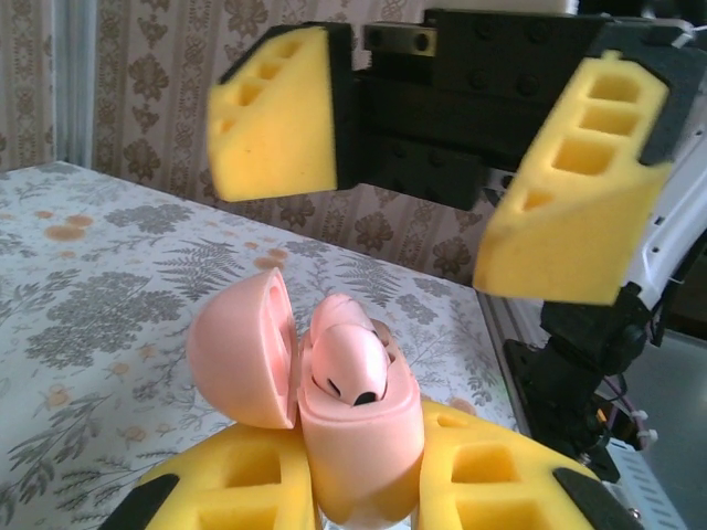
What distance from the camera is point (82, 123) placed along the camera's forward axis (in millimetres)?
720

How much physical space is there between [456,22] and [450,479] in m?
0.131

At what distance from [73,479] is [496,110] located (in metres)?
0.301

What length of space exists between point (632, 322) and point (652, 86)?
349mm

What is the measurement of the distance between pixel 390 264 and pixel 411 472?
62.1cm

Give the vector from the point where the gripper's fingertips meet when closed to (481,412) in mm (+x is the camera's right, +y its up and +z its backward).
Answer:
(119, -109, -325)

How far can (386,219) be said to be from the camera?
0.732m

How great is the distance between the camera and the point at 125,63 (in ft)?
2.263

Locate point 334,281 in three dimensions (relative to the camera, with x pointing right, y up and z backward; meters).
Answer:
(-0.031, -0.021, -0.585)

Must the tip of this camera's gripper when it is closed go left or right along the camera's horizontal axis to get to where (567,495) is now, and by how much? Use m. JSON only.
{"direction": "right", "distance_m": 0.027}

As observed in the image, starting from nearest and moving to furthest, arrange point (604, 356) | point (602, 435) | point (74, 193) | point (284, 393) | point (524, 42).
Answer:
point (284, 393)
point (524, 42)
point (604, 356)
point (602, 435)
point (74, 193)

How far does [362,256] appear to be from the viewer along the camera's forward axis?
683 millimetres

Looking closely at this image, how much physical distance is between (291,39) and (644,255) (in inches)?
14.20

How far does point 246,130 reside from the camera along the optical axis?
12.3 cm

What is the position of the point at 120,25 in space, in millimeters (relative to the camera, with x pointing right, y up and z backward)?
(-371, 377, -668)

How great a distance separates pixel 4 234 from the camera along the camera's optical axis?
18.14 inches

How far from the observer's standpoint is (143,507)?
0.058 meters

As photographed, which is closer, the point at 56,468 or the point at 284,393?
the point at 284,393

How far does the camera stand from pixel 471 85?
0.465 feet

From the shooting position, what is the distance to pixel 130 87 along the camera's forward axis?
704mm

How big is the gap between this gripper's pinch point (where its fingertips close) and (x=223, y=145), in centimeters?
8.2

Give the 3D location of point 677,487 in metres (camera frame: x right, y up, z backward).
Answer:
(0.302, -0.209, -0.403)

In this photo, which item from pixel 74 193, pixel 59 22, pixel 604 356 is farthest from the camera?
pixel 59 22

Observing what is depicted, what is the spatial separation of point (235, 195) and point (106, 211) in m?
0.545

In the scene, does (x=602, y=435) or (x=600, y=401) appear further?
(x=600, y=401)

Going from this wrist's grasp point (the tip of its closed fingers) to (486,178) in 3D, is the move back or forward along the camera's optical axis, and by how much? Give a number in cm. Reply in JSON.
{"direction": "forward", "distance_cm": 6.7}
